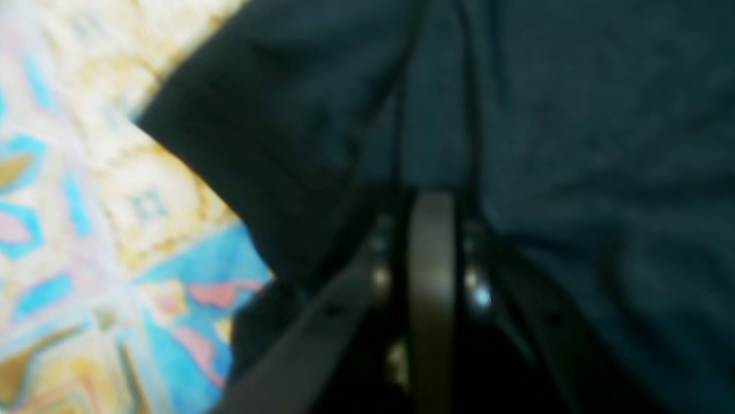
Please verify whether the lens is less than 0.075 m from pixel x=428, y=79. True or false?
false
Which is nearer to us in this shot, pixel x=138, y=189 or pixel x=726, y=412?
pixel x=726, y=412
How much distance separates the camera from pixel x=2, y=335? Measure in meters.
0.168 m
Work out how far pixel x=379, y=313 is from the camera's viewpoint. Measure in meters.
0.089 m
Please estimate how far pixel x=379, y=313 lies from pixel x=138, y=189. Measure in meters.
0.100 m
